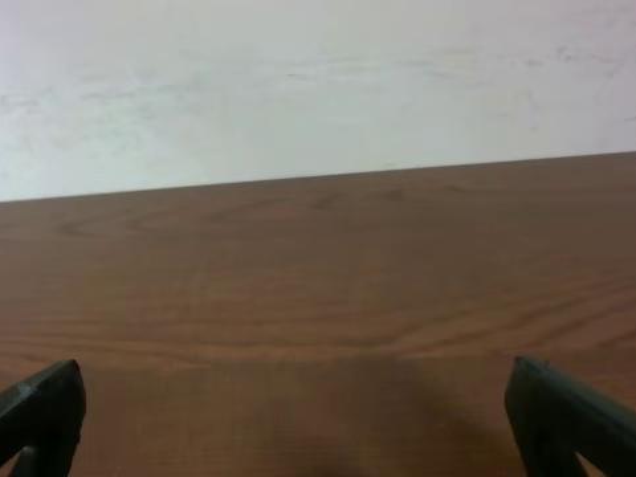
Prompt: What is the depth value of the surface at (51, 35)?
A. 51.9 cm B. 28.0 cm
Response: A.

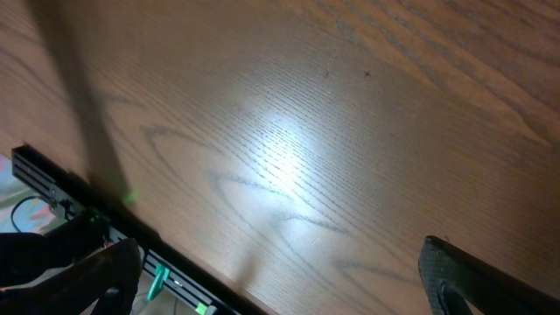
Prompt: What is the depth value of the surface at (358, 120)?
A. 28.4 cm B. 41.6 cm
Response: A.

